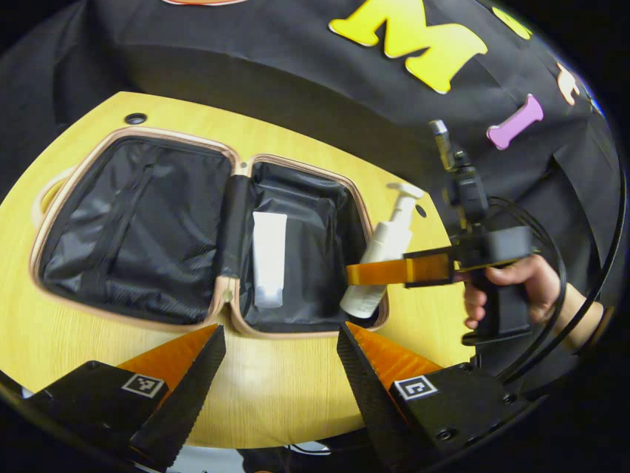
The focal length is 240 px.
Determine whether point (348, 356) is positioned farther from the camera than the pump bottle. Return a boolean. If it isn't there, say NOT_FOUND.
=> False
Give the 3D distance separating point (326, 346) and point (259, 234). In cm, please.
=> 21.5
